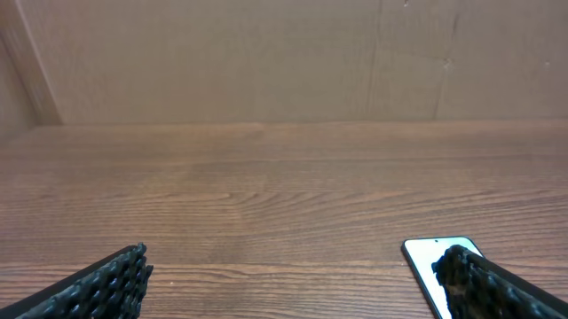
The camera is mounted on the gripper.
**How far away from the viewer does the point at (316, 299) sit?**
That's 26.3 centimeters.

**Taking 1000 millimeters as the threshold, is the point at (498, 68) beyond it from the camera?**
No.

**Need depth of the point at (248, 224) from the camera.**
Looks like 35.0 centimeters.

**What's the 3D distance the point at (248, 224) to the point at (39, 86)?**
Around 57.1 centimeters.

